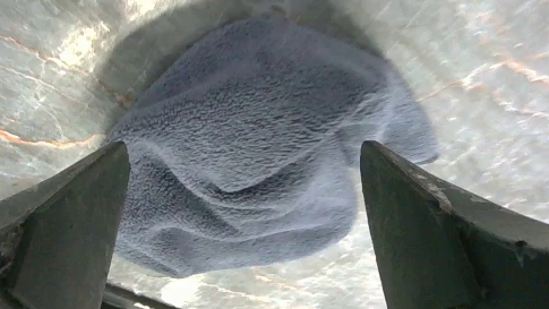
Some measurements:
Prompt: What distance along the pointing axis separates the jaws from the dark grey cloth located at x=266, y=144?
Response: 0.4 inches

Prompt: Quick one: lateral offset from the jaws to the dark grey cloth located at x=266, y=144?
Response: right: 0.3 inches

